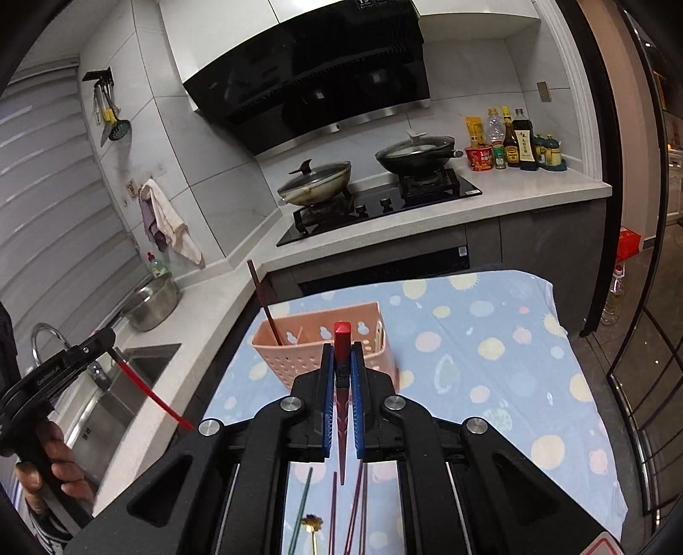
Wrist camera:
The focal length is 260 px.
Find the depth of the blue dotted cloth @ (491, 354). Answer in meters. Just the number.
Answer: 0.365
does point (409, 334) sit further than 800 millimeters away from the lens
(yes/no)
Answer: No.
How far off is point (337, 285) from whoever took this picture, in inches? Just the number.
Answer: 35.9
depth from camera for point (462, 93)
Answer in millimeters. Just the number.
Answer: 907
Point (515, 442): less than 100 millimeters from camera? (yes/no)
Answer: No.
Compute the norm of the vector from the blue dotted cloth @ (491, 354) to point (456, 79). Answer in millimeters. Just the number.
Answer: 1232
